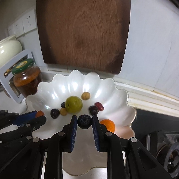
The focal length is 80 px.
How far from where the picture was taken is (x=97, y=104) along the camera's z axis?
24.3 centimetres

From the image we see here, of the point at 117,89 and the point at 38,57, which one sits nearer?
the point at 117,89

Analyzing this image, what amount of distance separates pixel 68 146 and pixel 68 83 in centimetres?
23.3

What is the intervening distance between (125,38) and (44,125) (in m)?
0.30

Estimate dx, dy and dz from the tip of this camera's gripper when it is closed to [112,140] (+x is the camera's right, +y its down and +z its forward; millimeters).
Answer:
(28, 1, -62)

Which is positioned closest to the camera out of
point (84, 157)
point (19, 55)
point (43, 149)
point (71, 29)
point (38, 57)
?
point (43, 149)

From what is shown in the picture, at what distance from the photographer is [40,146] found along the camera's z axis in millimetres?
56

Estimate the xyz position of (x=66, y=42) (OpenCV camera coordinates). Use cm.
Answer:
(-6.1, -13.4, 20.8)

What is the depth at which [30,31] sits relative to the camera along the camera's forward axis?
0.715ft

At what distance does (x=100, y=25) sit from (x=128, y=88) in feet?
0.72

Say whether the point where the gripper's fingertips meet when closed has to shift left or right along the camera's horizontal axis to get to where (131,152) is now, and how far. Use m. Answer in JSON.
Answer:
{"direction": "right", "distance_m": 0.044}

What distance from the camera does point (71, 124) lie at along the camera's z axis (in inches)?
3.69

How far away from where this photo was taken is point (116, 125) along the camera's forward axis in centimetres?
19.5

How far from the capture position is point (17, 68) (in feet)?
0.57

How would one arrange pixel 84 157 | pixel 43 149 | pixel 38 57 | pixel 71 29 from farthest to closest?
pixel 38 57
pixel 71 29
pixel 84 157
pixel 43 149

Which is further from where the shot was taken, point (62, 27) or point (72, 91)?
point (72, 91)

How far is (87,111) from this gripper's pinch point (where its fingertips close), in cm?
11.8

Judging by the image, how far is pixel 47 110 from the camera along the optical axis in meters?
0.23

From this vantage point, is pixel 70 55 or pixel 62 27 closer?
pixel 62 27

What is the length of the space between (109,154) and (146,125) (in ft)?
0.77

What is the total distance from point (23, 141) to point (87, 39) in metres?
0.24

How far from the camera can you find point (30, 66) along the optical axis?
19.6 cm

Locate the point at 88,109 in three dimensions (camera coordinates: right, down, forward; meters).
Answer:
(-0.004, 0.060, 0.246)

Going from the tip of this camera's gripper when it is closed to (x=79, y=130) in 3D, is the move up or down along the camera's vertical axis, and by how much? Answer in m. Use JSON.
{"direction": "down", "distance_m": 0.062}

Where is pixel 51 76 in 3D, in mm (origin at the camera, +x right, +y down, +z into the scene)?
(-163, -59, 338)

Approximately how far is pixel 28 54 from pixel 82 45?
0.801 ft

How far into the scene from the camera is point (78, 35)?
7.38 inches
